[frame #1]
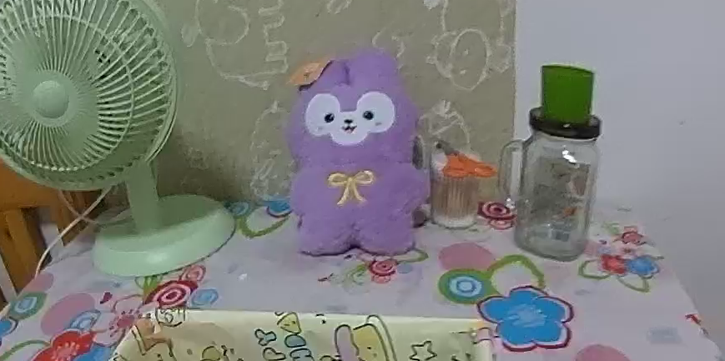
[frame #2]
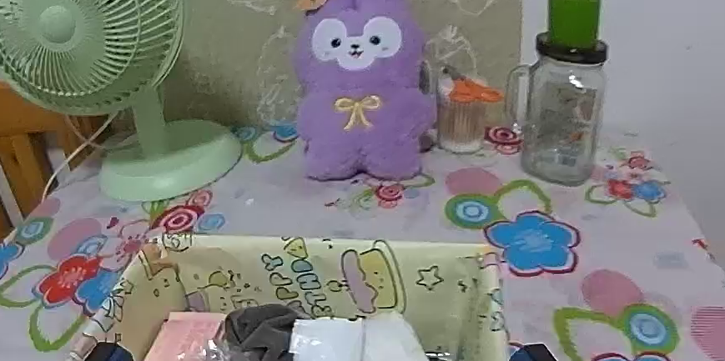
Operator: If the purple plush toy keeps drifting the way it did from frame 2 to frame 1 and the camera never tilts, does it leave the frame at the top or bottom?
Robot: bottom
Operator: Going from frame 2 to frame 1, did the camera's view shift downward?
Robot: no
